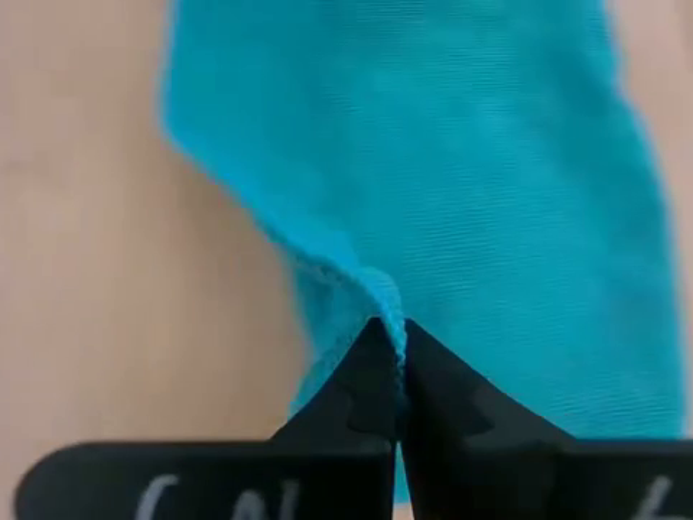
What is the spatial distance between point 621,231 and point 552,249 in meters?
0.037

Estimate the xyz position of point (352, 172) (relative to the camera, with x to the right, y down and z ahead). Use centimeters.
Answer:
(0.3, -3.7, 19.7)

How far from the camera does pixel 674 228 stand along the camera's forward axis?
21.4 centimetres

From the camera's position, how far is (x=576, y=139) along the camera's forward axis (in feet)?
0.711

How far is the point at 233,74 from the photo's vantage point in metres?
0.199

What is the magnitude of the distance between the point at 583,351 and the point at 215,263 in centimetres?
15.3

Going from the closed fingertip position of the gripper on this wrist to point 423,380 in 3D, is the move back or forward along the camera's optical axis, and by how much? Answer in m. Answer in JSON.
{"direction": "back", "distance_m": 0.032}

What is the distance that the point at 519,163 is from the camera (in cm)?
20.9

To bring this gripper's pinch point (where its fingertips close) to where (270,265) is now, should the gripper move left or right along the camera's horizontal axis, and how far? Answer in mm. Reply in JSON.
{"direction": "left", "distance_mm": 43}

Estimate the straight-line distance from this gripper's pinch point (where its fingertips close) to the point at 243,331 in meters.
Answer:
0.093

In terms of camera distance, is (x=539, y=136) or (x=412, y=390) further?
(x=539, y=136)

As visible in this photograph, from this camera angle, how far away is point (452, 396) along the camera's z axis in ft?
0.227

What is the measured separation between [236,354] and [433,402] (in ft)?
0.409

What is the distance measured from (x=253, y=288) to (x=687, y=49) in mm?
253

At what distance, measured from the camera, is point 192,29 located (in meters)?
0.203

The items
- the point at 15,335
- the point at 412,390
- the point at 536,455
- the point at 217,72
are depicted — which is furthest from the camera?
the point at 217,72

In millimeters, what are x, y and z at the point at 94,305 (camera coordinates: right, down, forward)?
(-96, 17, 181)

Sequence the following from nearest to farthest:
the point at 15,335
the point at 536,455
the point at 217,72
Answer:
the point at 536,455
the point at 15,335
the point at 217,72

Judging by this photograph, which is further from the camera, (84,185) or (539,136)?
(539,136)

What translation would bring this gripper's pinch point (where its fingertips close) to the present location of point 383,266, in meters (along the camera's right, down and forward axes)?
(0.002, -0.016, 0.079)

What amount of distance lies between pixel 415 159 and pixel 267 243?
0.072m

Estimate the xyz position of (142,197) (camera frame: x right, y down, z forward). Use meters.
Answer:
(-0.083, -0.026, 0.193)

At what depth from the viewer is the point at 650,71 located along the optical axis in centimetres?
23.3

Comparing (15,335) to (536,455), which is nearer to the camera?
(536,455)

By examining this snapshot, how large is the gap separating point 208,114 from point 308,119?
0.041m

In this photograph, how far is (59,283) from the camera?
7.15 inches

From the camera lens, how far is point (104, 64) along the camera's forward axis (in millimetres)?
205
